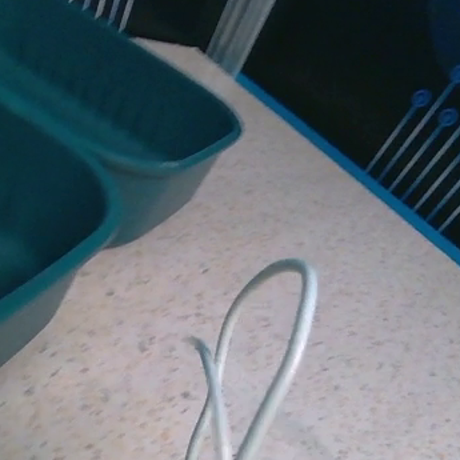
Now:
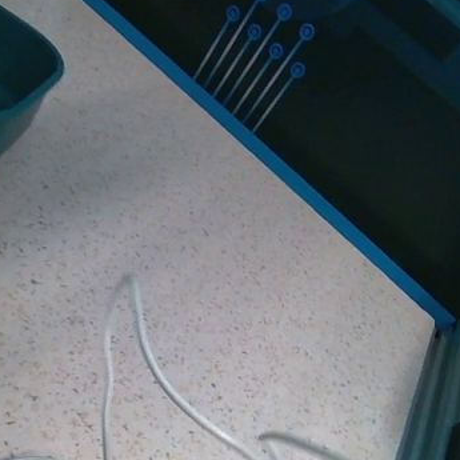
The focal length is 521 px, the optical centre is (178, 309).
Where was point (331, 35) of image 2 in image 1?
out of view
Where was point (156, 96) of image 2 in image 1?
[329, 184]
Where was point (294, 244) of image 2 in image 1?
out of view
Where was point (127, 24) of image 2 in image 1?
[291, 116]
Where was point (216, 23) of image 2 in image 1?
[399, 110]
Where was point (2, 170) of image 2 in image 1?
[154, 246]
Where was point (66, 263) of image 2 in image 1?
[229, 372]
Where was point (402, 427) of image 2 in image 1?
out of view
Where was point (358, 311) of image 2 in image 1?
out of view
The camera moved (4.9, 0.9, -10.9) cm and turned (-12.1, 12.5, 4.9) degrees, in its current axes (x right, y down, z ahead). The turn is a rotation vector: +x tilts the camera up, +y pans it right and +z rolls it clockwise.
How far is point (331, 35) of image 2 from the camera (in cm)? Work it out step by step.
In image 1: out of view, so can't triangulate
Depth by eye ≈ 60.3 cm
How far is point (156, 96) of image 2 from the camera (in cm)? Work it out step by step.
In image 1: (329, 184)
Lens distortion: small
With the camera's turn undone = (329, 184) rotated by (12.1, -12.5, -4.9) degrees = (202, 58)
Disparity in x = 202 - 156 = 46 px
Pixels from centre = 202 - 178 = 24 px
Depth = (focal length * move right - pixels from centre * move ahead) / disparity = (521 * 4.9 - 24 * (-10.9)) / 46 = (2552.9 - (-261.6)) / 46 = 2814.5 / 46 = 61.2 cm
